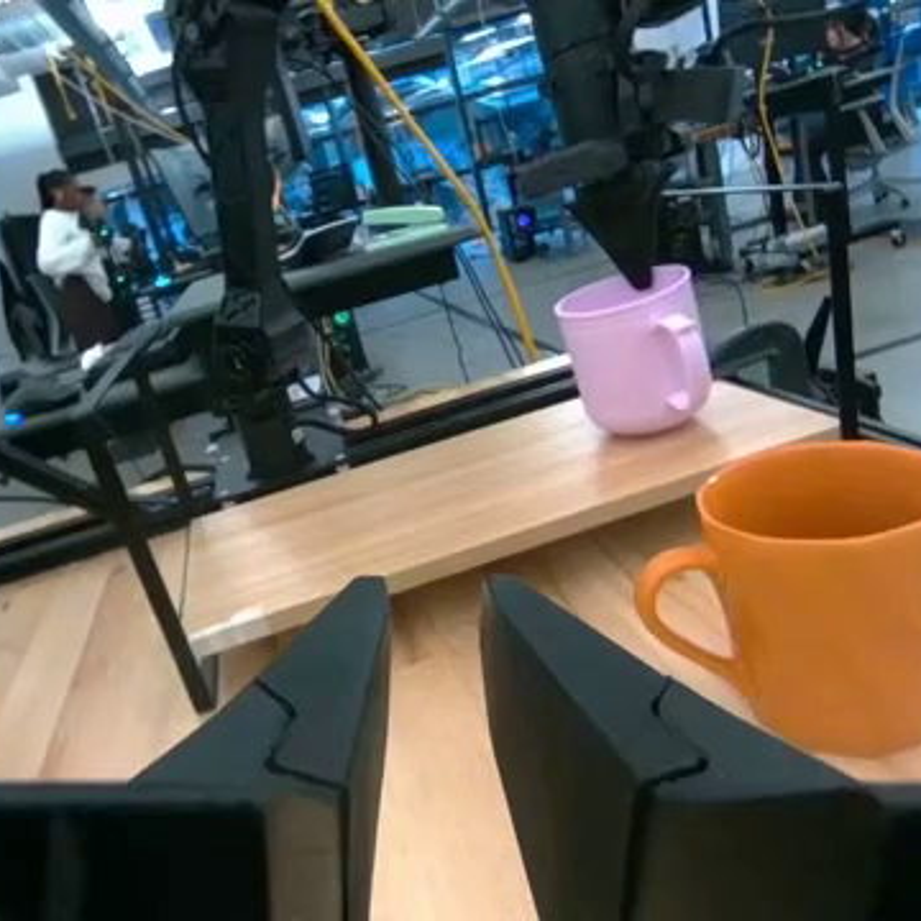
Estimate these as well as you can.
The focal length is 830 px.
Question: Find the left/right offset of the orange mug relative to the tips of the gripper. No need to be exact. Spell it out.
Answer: Right six inches.

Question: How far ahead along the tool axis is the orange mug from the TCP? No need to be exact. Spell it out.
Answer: Six inches.

